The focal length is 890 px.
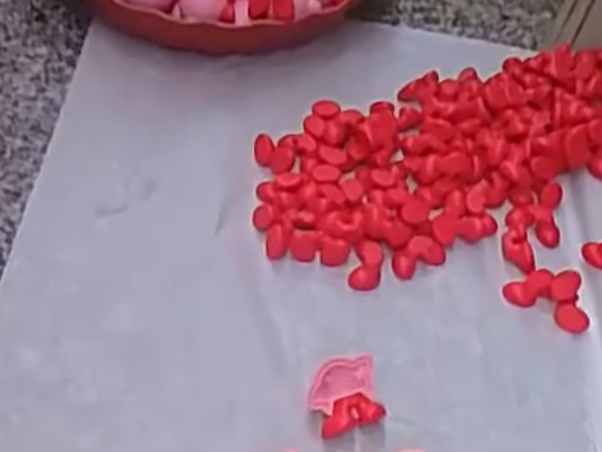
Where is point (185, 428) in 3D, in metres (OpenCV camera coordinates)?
(-0.052, 0.091, 0.402)

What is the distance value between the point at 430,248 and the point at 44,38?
0.276m

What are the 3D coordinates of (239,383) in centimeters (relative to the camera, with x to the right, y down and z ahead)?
(-2.9, 7.4, 42.1)

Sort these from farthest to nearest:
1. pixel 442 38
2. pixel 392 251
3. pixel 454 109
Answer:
pixel 442 38 → pixel 454 109 → pixel 392 251

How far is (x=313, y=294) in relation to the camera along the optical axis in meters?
0.467

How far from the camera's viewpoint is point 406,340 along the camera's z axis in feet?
1.483

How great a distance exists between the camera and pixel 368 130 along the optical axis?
516mm

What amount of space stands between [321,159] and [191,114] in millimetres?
85

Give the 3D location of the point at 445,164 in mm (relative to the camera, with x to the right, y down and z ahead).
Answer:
(83, -36, 516)

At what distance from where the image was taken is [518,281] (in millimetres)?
484

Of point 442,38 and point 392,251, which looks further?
point 442,38

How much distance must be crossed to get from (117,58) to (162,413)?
247 millimetres

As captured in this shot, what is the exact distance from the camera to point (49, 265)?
0.449 meters

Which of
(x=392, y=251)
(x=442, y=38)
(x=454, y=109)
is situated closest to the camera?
(x=392, y=251)

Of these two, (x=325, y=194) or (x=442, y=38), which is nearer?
(x=325, y=194)

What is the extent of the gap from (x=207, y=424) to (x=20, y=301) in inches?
4.45

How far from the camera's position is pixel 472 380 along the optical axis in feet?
1.471

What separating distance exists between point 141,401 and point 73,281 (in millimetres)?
77

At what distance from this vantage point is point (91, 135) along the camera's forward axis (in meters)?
0.507

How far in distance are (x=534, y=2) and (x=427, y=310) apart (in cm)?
29.4

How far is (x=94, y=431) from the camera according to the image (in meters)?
0.395

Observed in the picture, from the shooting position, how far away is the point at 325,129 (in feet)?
1.699

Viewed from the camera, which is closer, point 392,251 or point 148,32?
point 392,251
